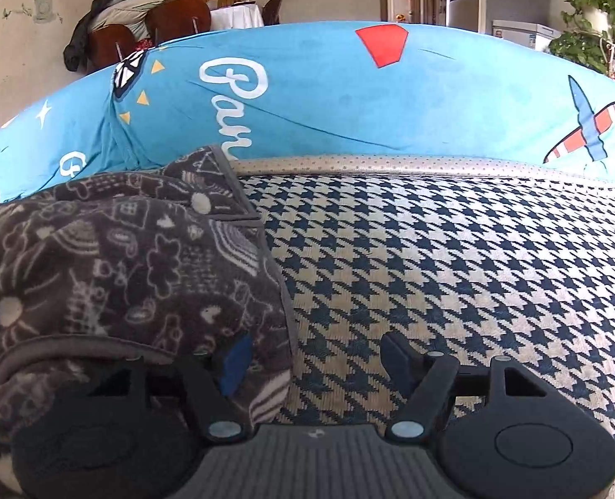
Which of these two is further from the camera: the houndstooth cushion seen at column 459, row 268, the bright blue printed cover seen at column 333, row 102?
the bright blue printed cover
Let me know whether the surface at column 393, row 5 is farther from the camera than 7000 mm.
no
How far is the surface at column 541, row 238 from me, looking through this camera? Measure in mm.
224 mm
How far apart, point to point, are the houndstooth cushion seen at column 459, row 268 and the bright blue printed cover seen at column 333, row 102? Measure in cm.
22.7 cm
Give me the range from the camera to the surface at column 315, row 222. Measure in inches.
10.3 in
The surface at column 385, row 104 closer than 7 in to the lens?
no
